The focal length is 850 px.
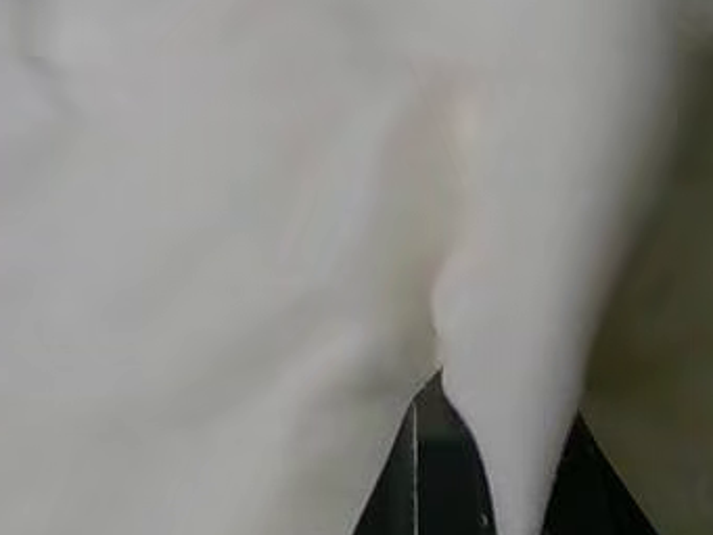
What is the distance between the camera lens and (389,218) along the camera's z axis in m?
0.114

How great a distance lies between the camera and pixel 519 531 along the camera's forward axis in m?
0.075

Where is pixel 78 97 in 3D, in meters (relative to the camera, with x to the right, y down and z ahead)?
(-0.050, -0.031, 0.159)

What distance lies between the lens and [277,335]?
0.374 feet

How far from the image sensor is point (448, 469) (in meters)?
0.078

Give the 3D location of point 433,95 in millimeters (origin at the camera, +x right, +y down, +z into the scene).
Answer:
(11, -24, 119)

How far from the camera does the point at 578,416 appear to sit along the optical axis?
84 millimetres

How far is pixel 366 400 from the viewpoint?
0.350ft

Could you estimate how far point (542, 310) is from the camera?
0.086 m

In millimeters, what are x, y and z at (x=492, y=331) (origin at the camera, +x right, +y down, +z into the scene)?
(14, 7, 88)

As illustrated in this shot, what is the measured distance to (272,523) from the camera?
0.104 meters

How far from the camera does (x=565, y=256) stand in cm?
8.7
